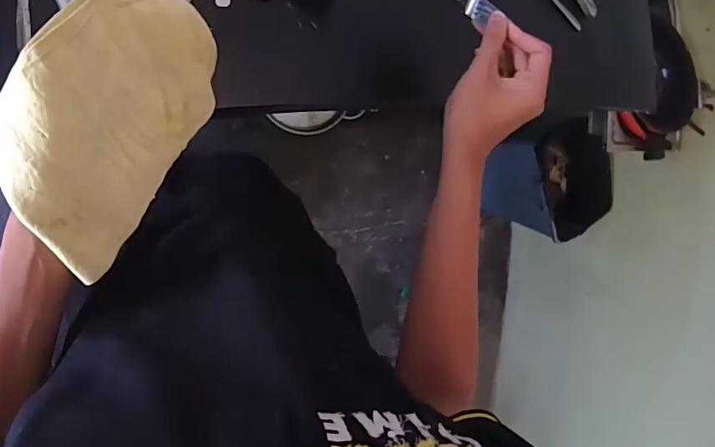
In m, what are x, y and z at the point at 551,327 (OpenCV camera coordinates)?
(0.779, 0.379, 1.880)

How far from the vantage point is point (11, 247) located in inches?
12.08

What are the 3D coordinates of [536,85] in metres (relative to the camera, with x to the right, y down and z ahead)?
(0.171, -0.123, 0.442)

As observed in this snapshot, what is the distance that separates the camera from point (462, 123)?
0.459 metres

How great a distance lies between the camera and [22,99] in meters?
0.273

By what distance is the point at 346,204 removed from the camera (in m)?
1.723

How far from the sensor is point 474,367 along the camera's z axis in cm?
46.9

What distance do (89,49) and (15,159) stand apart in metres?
0.091

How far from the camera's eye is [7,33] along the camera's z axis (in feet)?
1.126

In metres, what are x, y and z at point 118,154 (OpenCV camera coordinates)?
(-0.169, -0.051, 0.337)

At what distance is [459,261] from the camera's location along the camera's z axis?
46.8cm

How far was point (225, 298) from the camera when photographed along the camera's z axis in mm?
348

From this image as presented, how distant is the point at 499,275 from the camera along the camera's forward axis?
6.958ft
